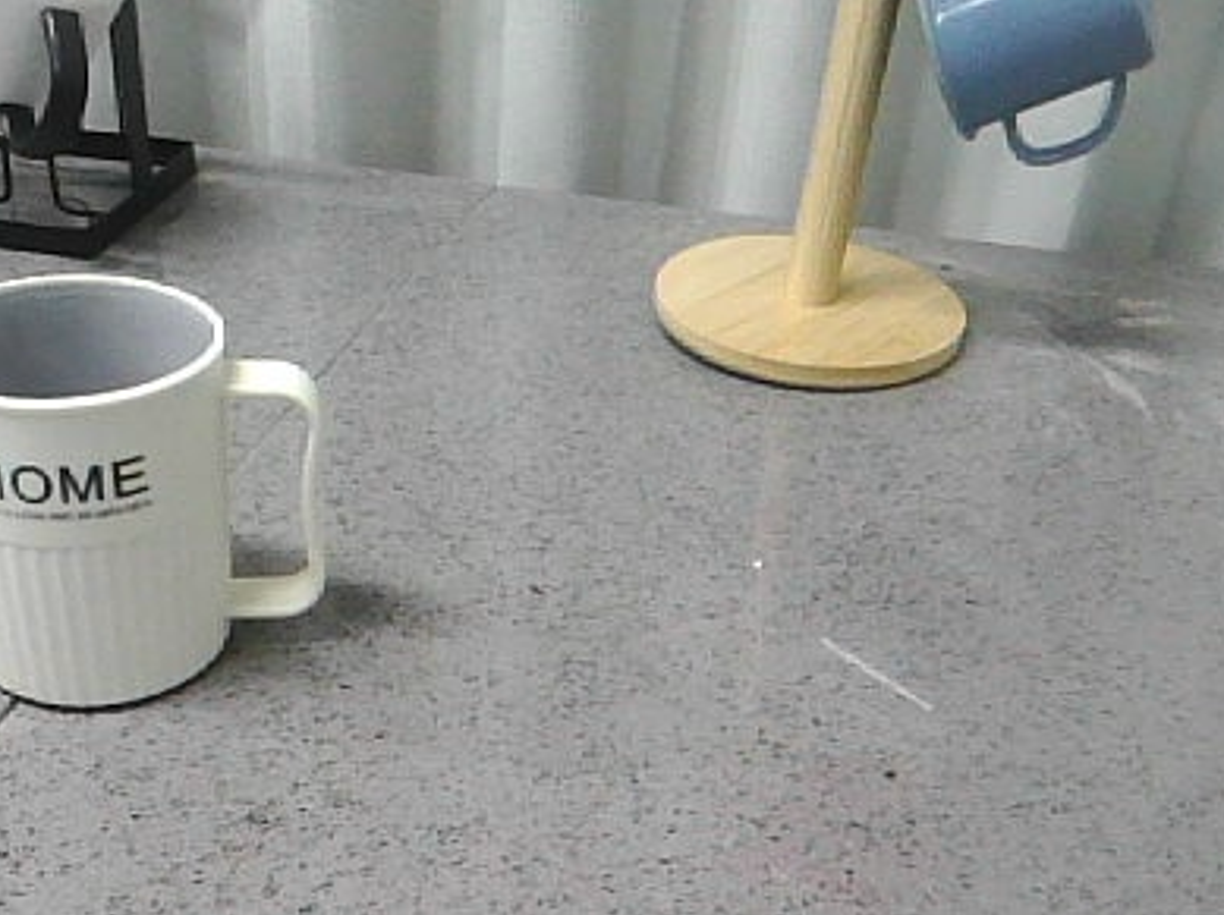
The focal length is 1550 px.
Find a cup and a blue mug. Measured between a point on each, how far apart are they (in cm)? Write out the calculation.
Cup: pixel (140, 589), depth: about 41.1 cm
Blue mug: pixel (1027, 23), depth: about 53.5 cm
Gap in the image plane: about 34.5 cm
Depth gap = 53.5 - 41.1 = 12.4 cm
Straight-line distance = sqrt(gap in the image plane^2 + depth gap^2) = sqrt(34.5^2 + 12.4^2) = 36.7 cm
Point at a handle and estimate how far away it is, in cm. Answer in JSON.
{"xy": [253, 378], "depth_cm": 41.1}
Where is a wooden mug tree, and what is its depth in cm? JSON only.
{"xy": [797, 309], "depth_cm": 63.1}
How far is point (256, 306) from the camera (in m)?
0.655
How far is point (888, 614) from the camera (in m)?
0.476
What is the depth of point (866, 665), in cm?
45.5
